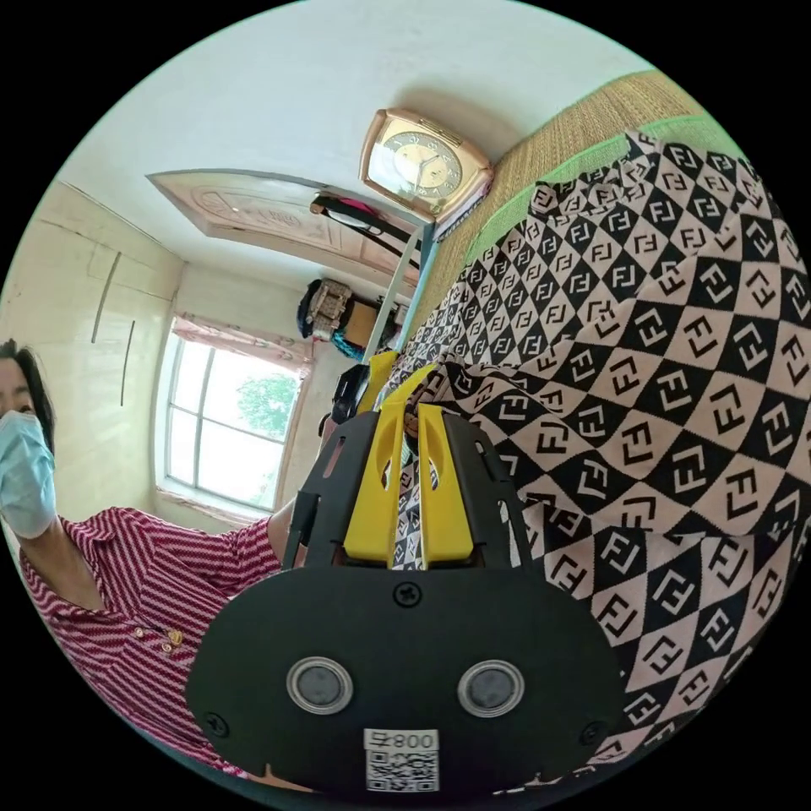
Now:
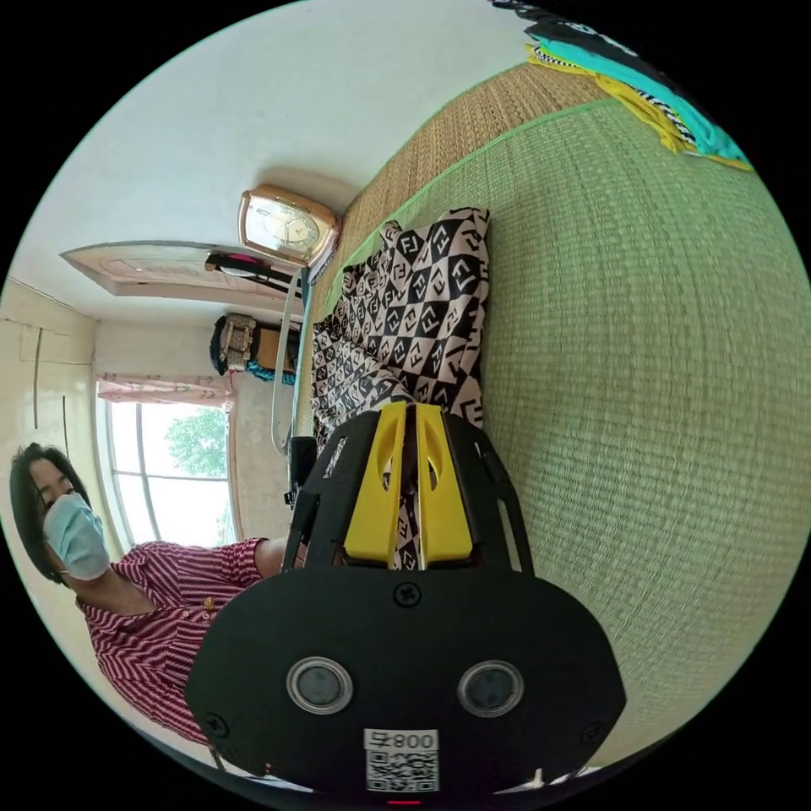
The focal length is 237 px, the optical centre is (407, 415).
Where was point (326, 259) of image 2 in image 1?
[466, 210]
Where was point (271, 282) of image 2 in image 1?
[383, 239]
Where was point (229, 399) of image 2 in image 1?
[306, 365]
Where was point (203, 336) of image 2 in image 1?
[293, 298]
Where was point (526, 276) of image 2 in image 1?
out of view
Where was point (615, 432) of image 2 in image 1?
out of view
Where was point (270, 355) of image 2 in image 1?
[361, 330]
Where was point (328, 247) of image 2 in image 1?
[471, 196]
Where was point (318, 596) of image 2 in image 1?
on the gripper
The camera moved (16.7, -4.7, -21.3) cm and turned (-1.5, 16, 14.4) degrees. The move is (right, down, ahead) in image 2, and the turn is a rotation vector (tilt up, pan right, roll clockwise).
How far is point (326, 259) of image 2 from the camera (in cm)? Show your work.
Match in image 1: (466, 210)
Lens distortion: too large to triangulate
Depth by eye ~ 69.9 cm
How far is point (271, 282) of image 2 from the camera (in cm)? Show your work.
Match in image 1: (383, 239)
Lens distortion: too large to triangulate
Depth by eye ~ 101.3 cm
